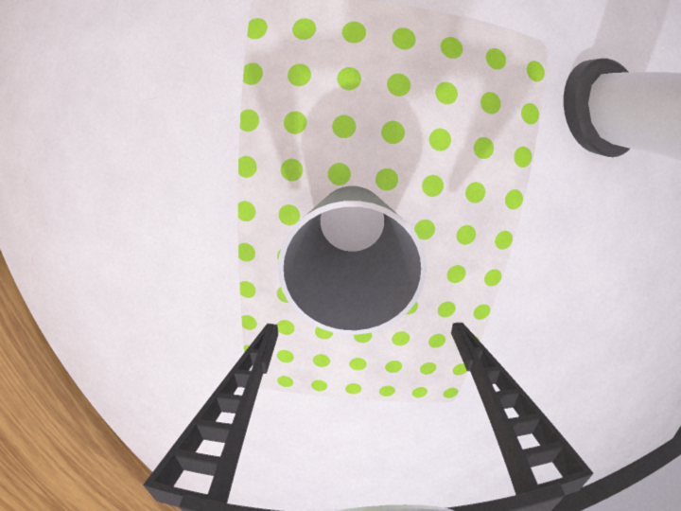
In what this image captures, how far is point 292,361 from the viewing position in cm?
33.8

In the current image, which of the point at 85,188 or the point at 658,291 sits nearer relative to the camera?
the point at 85,188

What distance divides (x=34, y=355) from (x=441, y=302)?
0.574m

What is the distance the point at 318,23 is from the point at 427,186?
0.157 meters

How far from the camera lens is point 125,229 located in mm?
286

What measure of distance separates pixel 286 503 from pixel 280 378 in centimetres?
35.3

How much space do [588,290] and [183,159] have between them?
0.428 meters

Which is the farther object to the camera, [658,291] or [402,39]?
[658,291]

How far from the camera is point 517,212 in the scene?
0.265 metres

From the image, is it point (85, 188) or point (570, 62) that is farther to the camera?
point (85, 188)

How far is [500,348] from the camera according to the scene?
12.90 inches

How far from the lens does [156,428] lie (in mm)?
417

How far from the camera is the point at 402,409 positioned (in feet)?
1.204

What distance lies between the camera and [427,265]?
289 mm

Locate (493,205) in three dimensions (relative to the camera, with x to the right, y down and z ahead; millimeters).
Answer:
(131, -43, 264)

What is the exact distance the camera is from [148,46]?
0.713 feet

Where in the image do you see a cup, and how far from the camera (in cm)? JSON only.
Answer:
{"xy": [352, 264], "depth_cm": 26.4}

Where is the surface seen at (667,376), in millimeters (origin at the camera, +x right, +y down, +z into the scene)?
(579, 214, 362)
